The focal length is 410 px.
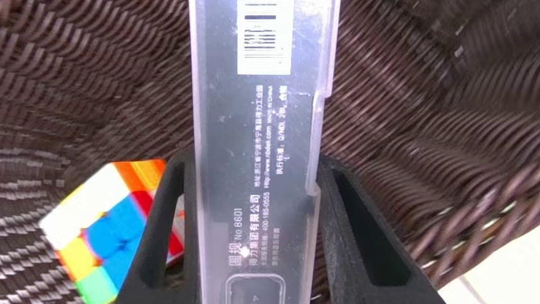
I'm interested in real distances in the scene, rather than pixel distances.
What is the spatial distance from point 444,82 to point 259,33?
0.420ft

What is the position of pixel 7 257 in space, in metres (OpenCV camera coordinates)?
(-0.149, 0.060, 0.211)

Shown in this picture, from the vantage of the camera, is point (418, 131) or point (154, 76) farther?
point (154, 76)

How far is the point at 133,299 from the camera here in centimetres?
8.9

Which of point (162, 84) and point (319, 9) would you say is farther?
point (162, 84)

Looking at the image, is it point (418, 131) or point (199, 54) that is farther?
point (418, 131)

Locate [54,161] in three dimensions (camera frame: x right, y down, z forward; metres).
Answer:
(-0.146, 0.006, 0.260)

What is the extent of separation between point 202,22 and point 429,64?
13.9cm

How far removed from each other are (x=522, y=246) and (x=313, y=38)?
0.16m

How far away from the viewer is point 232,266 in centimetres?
14.8

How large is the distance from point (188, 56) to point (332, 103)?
92 millimetres

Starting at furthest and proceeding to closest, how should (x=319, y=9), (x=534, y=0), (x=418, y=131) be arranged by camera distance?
(x=418, y=131), (x=534, y=0), (x=319, y=9)

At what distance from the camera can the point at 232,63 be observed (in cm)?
12.6

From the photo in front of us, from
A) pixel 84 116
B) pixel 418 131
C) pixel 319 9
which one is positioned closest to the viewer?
pixel 319 9

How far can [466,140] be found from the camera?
0.552 feet

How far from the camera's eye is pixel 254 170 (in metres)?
0.14

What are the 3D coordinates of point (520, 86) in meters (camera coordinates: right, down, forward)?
(0.090, -0.023, 0.157)

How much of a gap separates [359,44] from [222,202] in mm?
134

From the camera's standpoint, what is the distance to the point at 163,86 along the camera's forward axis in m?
0.25

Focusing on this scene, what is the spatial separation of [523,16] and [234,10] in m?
0.11

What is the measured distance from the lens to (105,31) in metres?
0.21

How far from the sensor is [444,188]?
15.2cm

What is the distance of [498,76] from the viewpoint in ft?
0.57
